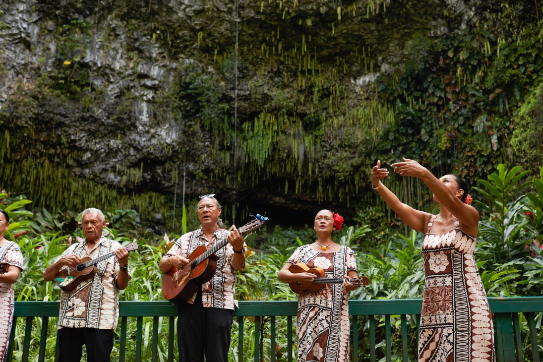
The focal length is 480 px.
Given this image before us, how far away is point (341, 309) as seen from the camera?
2.89 metres

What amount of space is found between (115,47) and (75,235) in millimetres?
3639

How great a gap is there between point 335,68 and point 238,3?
2224mm

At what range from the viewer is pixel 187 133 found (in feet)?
29.9

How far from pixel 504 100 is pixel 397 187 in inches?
92.7

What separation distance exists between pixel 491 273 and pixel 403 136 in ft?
16.6

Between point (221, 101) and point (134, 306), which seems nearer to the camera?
point (134, 306)

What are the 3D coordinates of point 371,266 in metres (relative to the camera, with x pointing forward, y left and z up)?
(5.07, -1.06, -0.91)

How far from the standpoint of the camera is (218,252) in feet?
10.2

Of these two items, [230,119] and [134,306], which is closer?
[134,306]

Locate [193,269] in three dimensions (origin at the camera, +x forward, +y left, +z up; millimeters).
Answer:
(2942, 479, -542)

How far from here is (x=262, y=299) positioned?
15.8ft

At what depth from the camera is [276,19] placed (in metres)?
8.60

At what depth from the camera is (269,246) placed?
853cm

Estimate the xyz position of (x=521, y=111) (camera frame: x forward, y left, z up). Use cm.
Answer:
(740, -388, 108)

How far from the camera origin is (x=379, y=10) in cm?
827

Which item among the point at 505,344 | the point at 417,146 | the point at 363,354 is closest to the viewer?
the point at 505,344

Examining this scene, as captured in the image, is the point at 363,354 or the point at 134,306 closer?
the point at 134,306

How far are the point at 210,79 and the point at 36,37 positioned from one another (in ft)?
10.0

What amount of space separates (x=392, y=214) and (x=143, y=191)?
4.76 m

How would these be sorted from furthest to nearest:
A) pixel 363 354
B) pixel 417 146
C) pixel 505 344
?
pixel 417 146
pixel 363 354
pixel 505 344

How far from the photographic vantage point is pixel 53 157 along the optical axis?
8.73 meters

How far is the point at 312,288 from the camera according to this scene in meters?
2.92
